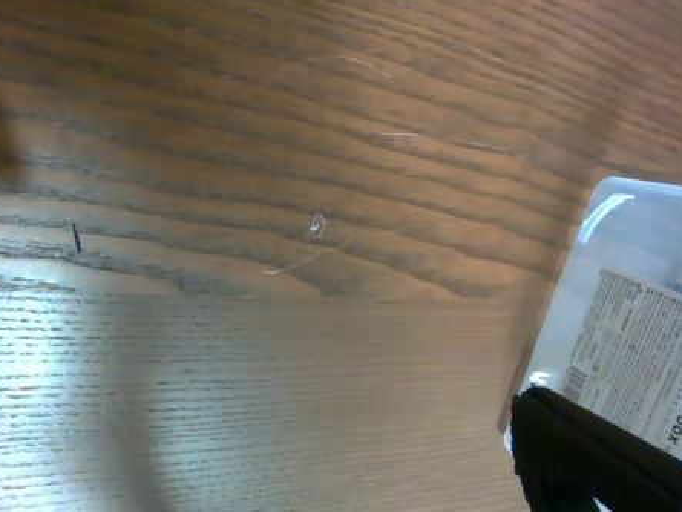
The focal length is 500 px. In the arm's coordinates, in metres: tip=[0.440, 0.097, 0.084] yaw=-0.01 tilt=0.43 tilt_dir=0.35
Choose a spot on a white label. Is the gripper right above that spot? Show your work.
White label: at (658, 348)
Where the gripper would land: (167, 257)
Error right in the picture ≈ 0.191 m
Error up in the picture ≈ -0.046 m
Picture right, in the arm's axes = (cos(yaw), sin(yaw)) = (cos(-0.01), sin(-0.01)) = (1.000, -0.010)
Picture up, in the arm's axes = (-sin(yaw), cos(yaw)) = (0.010, 1.000)
Move = error right × picture right + error up × picture up = 0.191 × (1.000, -0.010) + (-0.046) × (0.010, 1.000) = (0.191, -0.048) m
Target = tip + move = (0.440, 0.097) + (0.191, -0.048) = (0.631, 0.049) m
Length of the move = √(0.191² + (-0.048)²) = 0.197 m
Lined up (within 0.02 m)? 0.197 ≥ 0.02, so no
